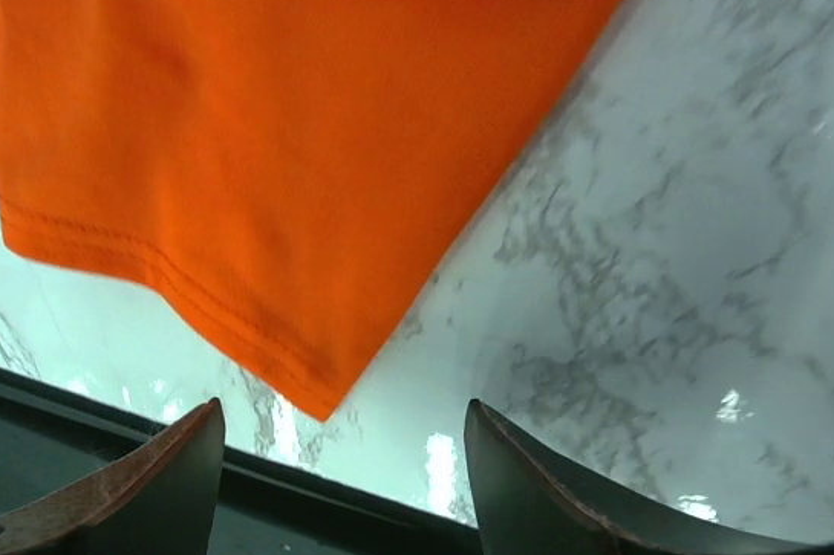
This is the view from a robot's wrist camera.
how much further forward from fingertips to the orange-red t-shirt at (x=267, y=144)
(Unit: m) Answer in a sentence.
The forward offset of the orange-red t-shirt at (x=267, y=144) from the gripper's fingertips along the gripper's axis is 0.052 m.
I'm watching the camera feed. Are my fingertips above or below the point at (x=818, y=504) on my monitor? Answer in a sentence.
In the image, the fingertips are above the point at (x=818, y=504).
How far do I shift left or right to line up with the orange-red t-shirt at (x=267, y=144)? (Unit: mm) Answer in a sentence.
The horizontal offset in the image from the tool tip to the orange-red t-shirt at (x=267, y=144) is 19 mm to the left.
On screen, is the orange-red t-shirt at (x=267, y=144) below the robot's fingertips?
No.
